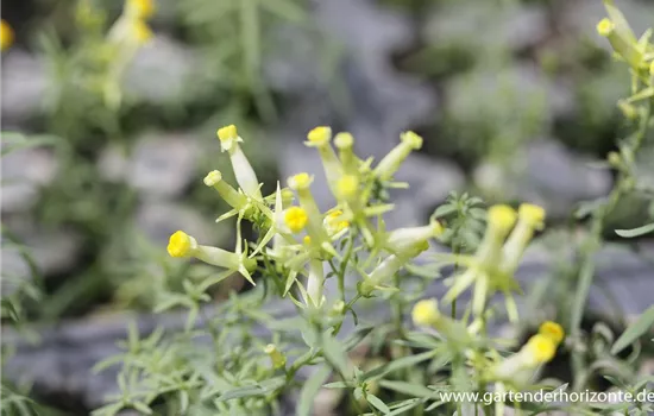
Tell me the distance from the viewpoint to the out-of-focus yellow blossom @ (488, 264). 21.2 centimetres
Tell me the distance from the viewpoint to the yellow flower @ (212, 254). 23.7 centimetres
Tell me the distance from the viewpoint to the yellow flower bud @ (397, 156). 22.7 centimetres
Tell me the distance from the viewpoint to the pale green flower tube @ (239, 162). 24.1 centimetres
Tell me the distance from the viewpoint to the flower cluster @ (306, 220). 22.1 centimetres
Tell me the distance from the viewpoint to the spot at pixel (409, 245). 22.4 centimetres
